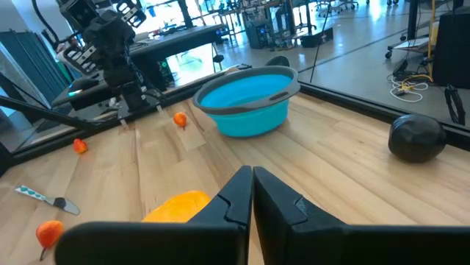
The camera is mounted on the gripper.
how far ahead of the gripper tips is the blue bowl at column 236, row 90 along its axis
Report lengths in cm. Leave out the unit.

42.1

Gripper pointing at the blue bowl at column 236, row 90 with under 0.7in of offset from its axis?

No.

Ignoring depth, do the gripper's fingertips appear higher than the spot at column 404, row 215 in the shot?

Yes.

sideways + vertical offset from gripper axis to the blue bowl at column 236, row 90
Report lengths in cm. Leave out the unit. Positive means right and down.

-0.6, 3.8

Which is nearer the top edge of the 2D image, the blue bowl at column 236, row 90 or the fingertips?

The blue bowl at column 236, row 90.

